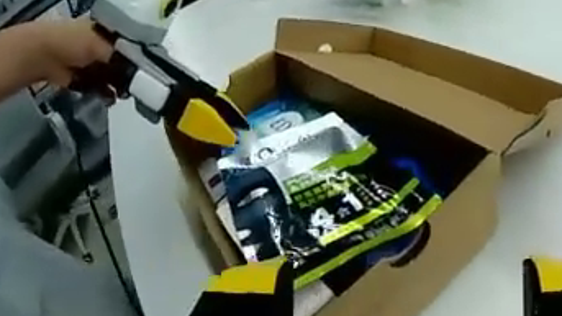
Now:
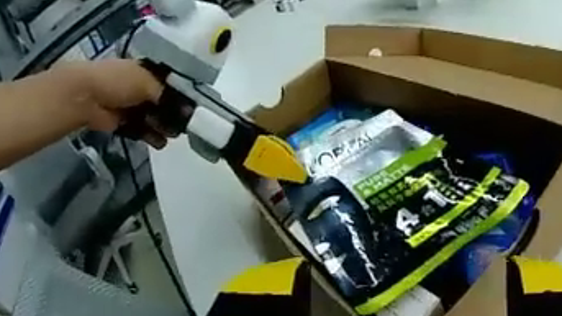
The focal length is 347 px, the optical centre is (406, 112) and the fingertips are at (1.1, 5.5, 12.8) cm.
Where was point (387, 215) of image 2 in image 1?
[305, 212]
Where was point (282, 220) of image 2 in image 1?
[215, 202]
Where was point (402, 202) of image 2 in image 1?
[322, 201]
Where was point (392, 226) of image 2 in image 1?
[308, 223]
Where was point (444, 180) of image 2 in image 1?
[366, 185]
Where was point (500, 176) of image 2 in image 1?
[417, 188]
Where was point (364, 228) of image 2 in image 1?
[283, 221]
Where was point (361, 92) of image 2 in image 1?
[305, 87]
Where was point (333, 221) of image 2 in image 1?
[258, 211]
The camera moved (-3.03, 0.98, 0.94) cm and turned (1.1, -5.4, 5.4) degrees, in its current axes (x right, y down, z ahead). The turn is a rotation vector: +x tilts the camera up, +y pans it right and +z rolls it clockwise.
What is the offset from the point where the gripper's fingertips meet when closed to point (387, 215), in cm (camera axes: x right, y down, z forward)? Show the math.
In image 1: (305, 212)
Lens distortion: too large to triangulate
Depth by eye: about 20.2 cm
Right of the camera: about -1.2 cm
Down from the camera: about 6.3 cm
From the fingertips = (right, down, depth) - fingertips = (-1.2, 6.3, 20.2) - (1.1, 5.5, 12.8) = (-2.3, 0.8, 7.4) cm
Between the fingers? no
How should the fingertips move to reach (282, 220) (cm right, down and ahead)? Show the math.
In image 1: (215, 202)
Lens distortion: too large to triangulate
Depth by eye: about 27.5 cm
Right of the camera: about -10.7 cm
Down from the camera: about 9.3 cm
From the fingertips = (right, down, depth) - fingertips = (-10.7, 9.3, 27.5) - (1.1, 5.5, 12.8) = (-11.8, 3.8, 14.7) cm
Between the fingers? no
